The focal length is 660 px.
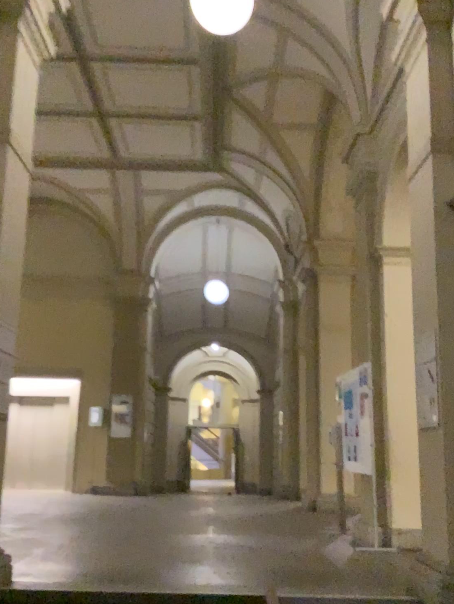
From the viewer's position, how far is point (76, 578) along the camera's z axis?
182 inches

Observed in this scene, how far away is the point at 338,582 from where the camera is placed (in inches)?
175

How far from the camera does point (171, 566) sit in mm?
4882

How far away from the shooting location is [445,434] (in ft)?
14.5

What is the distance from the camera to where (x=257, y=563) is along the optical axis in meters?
4.88

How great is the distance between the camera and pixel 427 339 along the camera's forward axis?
482 cm
